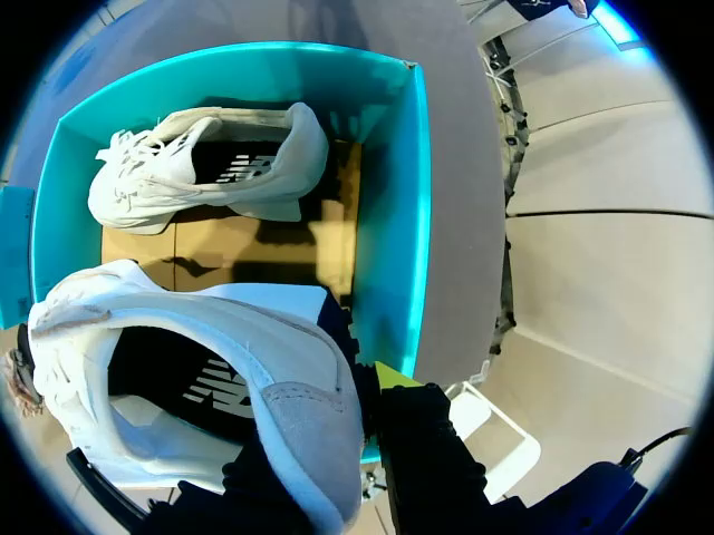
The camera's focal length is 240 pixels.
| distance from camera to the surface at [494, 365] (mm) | 1185 |
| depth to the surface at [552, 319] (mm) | 864 |
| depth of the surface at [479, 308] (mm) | 317 |
